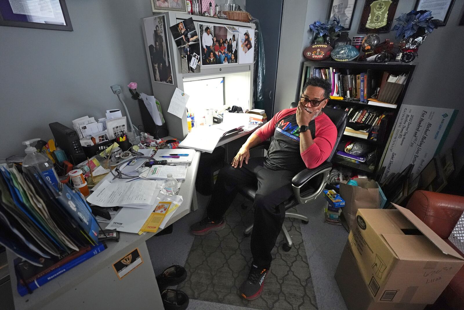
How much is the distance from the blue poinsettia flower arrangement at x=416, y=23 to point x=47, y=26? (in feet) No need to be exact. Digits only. 7
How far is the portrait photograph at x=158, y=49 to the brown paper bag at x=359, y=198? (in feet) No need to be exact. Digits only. 5
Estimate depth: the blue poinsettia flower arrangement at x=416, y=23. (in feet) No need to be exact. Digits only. 5
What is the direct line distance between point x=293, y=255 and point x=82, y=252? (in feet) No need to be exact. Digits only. 4
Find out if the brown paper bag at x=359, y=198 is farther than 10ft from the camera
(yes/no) no
